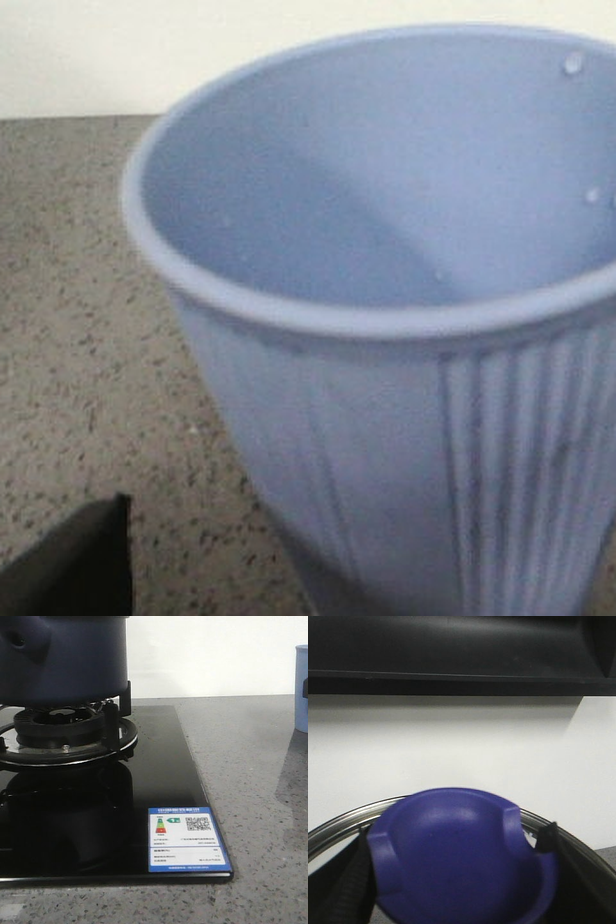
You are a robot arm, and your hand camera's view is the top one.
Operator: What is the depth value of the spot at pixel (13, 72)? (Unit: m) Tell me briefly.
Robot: It's 0.409 m away.
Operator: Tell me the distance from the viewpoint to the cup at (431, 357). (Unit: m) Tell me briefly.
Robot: The depth is 0.096 m.
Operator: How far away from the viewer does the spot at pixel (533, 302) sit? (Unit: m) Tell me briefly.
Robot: The camera is 0.094 m from the spot at pixel (533, 302).
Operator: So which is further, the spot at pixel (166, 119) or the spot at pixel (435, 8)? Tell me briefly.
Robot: Looks like the spot at pixel (435, 8).
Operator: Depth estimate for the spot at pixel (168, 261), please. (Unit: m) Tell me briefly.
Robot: Around 0.110 m.
